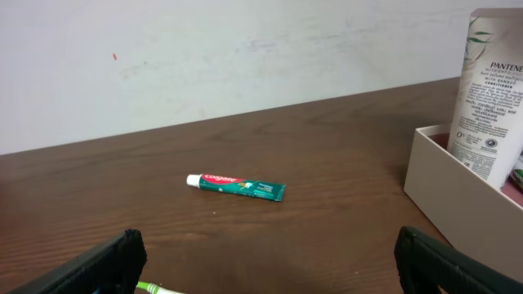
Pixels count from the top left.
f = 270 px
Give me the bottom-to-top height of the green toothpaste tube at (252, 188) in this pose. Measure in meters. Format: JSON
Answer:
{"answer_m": 0.021}
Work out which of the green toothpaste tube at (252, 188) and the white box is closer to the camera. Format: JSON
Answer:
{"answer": "white box"}
